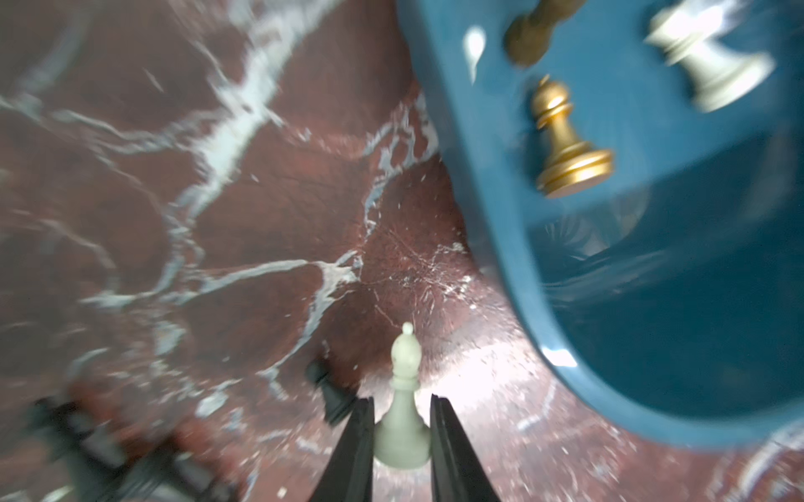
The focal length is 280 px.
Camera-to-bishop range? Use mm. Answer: about 92 mm
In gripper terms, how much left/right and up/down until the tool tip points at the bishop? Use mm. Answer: right: 0 mm and up: 7 mm
